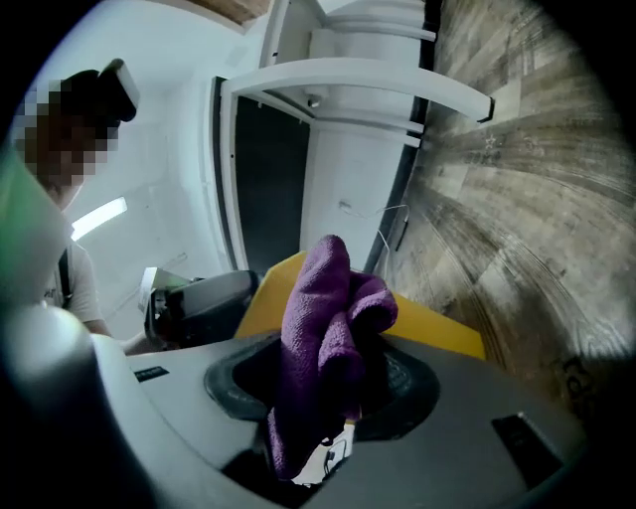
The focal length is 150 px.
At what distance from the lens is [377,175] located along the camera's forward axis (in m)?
0.91

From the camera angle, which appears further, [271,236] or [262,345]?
[271,236]

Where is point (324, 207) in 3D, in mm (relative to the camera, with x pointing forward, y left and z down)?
(1152, -19, -389)

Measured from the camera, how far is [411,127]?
0.64 meters

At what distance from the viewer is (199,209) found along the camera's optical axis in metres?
1.68

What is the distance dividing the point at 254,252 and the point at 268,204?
27.0 centimetres

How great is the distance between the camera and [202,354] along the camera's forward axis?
54 mm

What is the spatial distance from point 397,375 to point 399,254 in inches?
28.34

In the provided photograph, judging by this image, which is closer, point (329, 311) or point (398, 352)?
point (398, 352)

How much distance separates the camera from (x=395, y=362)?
64mm

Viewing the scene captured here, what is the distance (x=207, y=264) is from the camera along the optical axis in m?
2.32

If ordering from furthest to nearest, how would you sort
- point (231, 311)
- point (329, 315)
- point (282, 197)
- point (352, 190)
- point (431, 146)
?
point (352, 190) → point (282, 197) → point (431, 146) → point (231, 311) → point (329, 315)

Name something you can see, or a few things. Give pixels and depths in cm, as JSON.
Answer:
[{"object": "cloth", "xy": [323, 318], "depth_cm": 9.5}]

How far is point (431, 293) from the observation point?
0.32m

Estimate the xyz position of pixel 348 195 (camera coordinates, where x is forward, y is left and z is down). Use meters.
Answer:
(1.047, -0.192, -0.449)

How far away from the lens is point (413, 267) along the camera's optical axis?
47.6 centimetres

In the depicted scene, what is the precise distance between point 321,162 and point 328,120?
0.953 feet

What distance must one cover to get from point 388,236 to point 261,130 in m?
1.04
